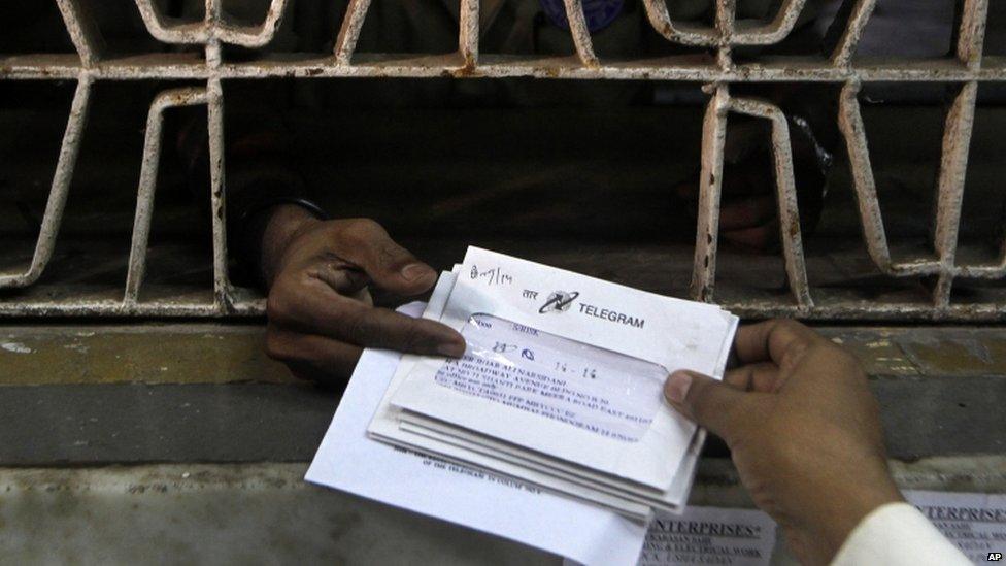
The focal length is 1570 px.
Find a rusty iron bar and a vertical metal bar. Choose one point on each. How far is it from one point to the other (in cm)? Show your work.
Rusty iron bar: pixel (152, 181), depth ≈ 104.3 cm
Vertical metal bar: pixel (953, 187), depth ≈ 105.3 cm
Offset in the image plane ≈ 53.6 cm
Depth offset = 105.3 − 104.3 = 1.0 cm
Distance = √(offset in the image plane² + depth offset²) = √(53.6² + 1.0²) = 53.6 cm
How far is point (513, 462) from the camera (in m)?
0.911
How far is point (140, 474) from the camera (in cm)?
94.0
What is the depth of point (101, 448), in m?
0.959
